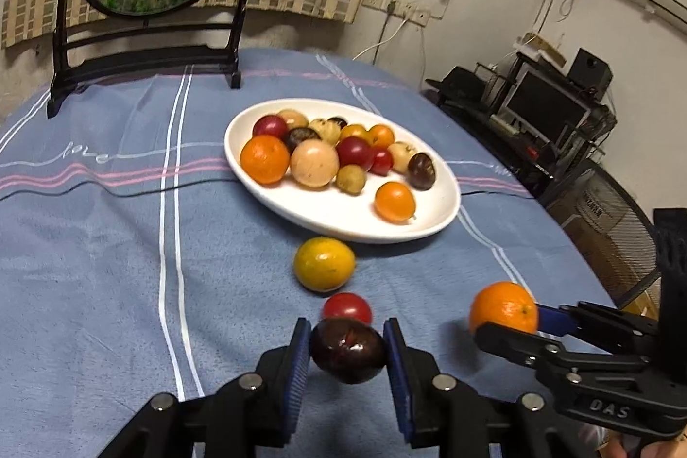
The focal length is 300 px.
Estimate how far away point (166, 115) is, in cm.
30.9
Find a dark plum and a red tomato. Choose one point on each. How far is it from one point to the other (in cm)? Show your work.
Dark plum: at (348, 353), depth ≈ 10.2 cm
Red tomato: at (348, 307), depth ≈ 18.0 cm
Offset in the image plane ≈ 0.2 cm
Depth offset = 18.0 - 10.2 = 7.8 cm
Total distance = √(offset in the image plane² + depth offset²) = √(0.2² + 7.8²) = 7.8 cm
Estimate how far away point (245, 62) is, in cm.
51.0
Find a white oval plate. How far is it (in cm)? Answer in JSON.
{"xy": [346, 229], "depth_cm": 21.4}
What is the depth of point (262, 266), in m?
0.21
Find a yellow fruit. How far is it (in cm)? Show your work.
Position in the image: (324, 264)
Edges: (302, 285), (344, 243)
Size in pixels = √((344 - 302)² + (285 - 243)²) = 59 px
True size ≈ 4.0 cm
Depth = focal length · true size / size in pixels = 300 · 4.0 / 59 = 20.3 cm
